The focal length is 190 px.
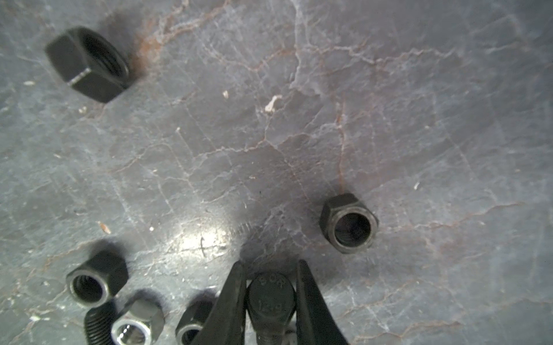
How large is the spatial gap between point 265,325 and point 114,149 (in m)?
0.098

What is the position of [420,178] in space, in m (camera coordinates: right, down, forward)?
(0.066, 0.006, 0.086)

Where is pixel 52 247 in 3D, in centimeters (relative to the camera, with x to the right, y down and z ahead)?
(-11.4, 4.0, 10.1)

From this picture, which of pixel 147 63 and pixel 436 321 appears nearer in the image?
pixel 147 63

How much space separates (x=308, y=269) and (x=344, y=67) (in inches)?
3.19

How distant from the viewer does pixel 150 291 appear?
10.4 centimetres

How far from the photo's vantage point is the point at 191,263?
9.9 centimetres

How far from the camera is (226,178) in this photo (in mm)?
89

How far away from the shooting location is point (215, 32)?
0.252ft

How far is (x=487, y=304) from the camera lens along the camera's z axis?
9.8cm

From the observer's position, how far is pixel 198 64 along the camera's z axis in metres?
0.079

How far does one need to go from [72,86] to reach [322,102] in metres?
0.089

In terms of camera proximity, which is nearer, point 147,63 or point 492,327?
point 147,63

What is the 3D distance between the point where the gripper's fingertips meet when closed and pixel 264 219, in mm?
26

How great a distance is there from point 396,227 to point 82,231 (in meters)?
0.155

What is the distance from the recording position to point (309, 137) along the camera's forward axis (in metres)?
0.084

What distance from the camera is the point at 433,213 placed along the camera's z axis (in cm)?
8.9

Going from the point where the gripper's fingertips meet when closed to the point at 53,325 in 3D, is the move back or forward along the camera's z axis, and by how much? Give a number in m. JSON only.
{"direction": "forward", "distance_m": 0.018}

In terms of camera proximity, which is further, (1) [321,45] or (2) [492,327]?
(2) [492,327]

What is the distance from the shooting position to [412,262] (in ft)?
0.310

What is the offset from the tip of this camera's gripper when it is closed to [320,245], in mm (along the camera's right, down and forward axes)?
(25, -14, 0)

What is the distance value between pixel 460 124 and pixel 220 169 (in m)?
0.104

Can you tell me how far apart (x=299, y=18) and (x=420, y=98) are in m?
0.057

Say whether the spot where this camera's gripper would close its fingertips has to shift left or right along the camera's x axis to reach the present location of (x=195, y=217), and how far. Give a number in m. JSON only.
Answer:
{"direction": "left", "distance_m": 0.036}

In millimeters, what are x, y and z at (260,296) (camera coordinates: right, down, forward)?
(-5, 53, 84)
